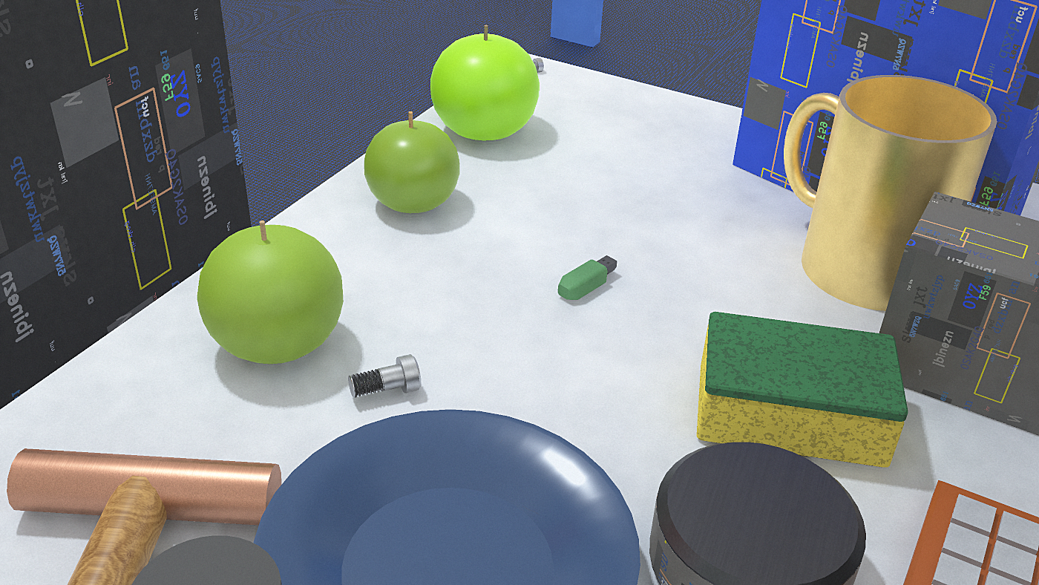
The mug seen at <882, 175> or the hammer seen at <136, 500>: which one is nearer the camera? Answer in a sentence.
Pretty sure it's the hammer.

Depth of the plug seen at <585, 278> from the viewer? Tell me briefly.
Close to 59 centimetres.

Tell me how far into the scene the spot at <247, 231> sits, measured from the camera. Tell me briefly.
Maybe 52 centimetres.

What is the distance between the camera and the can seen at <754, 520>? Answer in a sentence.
That's 42 centimetres.

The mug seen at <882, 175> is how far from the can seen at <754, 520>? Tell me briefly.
Estimated: 23 centimetres.

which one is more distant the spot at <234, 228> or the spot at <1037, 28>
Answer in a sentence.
I'd go with the spot at <234, 228>.

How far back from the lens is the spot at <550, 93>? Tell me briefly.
81 centimetres.

